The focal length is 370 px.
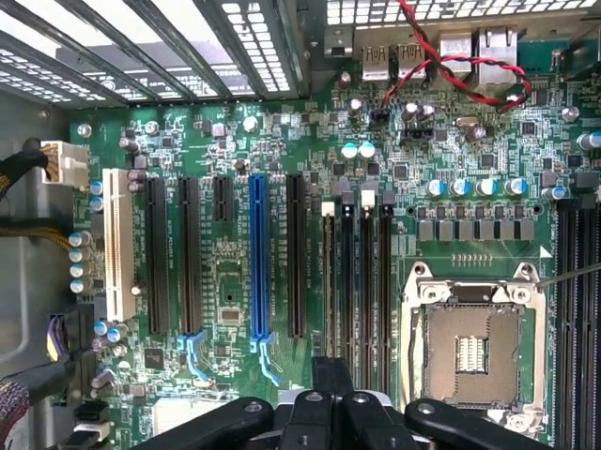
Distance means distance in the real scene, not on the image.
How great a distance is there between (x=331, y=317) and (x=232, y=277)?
0.061 metres

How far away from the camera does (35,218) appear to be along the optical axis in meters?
0.197

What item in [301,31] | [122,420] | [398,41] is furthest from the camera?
[122,420]

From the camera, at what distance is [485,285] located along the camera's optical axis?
7.87 inches

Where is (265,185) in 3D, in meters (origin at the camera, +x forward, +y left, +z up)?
(0.204, 0.019, 0.024)

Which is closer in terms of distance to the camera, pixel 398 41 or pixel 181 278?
pixel 398 41

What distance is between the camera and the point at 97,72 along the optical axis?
16.9cm

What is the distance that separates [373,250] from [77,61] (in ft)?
0.546

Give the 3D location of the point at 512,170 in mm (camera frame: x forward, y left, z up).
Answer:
(197, -114, 32)

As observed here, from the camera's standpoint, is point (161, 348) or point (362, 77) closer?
point (362, 77)

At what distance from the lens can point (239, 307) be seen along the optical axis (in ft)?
0.706

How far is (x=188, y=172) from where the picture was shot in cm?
21.5

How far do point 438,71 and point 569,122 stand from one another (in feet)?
0.264

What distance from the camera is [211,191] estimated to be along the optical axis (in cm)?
21.4

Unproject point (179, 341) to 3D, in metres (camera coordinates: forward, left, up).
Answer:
(0.205, 0.067, -0.063)

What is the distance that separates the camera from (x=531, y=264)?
0.645ft

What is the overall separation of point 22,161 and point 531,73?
0.833 ft

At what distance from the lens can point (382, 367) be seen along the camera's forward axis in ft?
0.676

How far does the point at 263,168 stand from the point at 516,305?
0.157m

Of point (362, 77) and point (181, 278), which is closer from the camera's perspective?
point (362, 77)

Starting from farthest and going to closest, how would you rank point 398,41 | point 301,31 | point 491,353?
point 491,353 > point 398,41 > point 301,31

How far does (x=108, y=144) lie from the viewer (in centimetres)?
21.8

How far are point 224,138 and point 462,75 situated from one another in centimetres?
12.8
